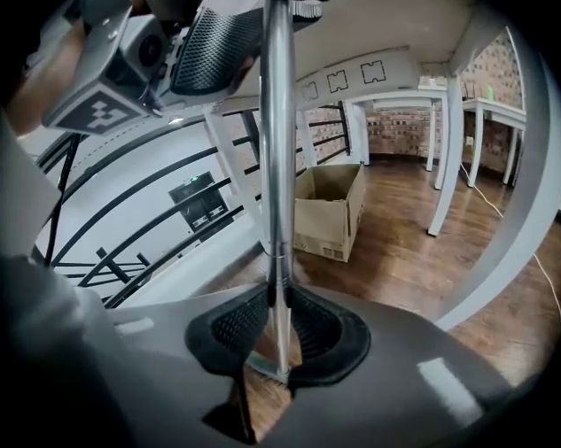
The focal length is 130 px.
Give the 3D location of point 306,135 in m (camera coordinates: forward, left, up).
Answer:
(0.647, -0.141, 0.490)

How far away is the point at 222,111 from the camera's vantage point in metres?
0.354

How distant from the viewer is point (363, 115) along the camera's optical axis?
96.3cm

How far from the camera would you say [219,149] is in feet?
1.317

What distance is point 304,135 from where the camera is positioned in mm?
648

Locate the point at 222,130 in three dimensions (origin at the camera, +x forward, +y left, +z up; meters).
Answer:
(0.374, 0.195, 0.314)

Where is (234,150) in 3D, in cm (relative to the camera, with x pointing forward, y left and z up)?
(42.1, 16.2, 25.6)

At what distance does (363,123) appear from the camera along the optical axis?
1.011 m

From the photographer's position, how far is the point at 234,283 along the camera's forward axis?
1.867 feet

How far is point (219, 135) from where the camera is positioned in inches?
14.74

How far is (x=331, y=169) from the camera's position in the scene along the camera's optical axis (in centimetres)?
65.5

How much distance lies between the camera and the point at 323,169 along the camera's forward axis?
26.74 inches
